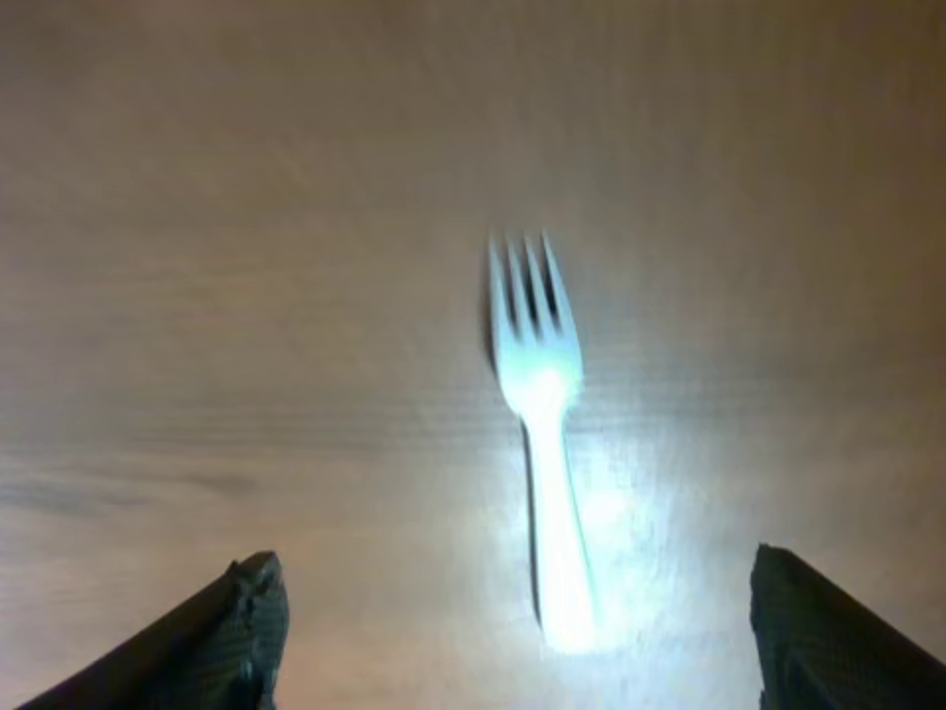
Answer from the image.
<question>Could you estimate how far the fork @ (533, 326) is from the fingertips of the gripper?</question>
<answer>4.5 inches.</answer>
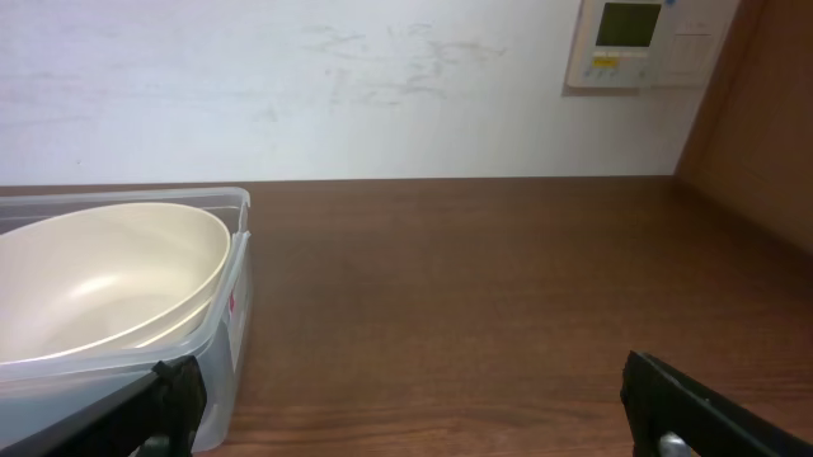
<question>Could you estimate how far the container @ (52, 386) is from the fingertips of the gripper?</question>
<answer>7.2 inches.</answer>
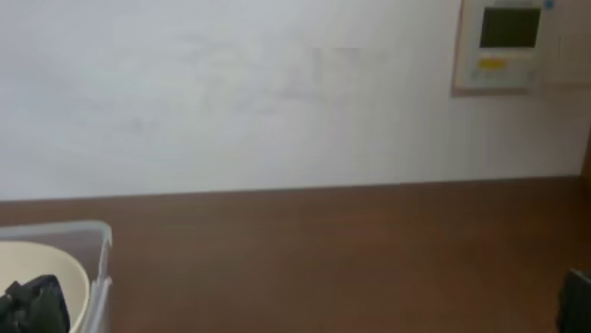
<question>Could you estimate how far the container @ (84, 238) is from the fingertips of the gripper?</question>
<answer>12.2 inches.</answer>
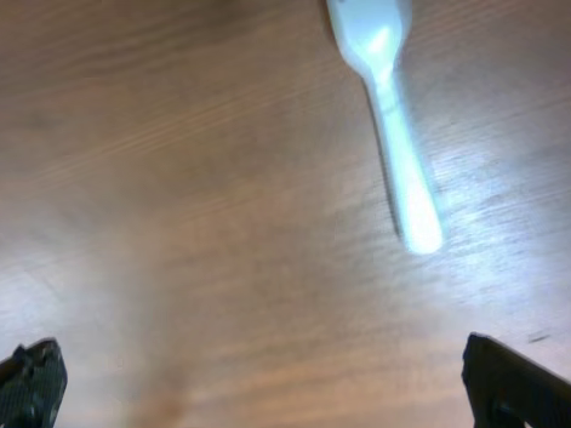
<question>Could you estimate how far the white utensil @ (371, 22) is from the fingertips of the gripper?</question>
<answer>5.3 inches.</answer>
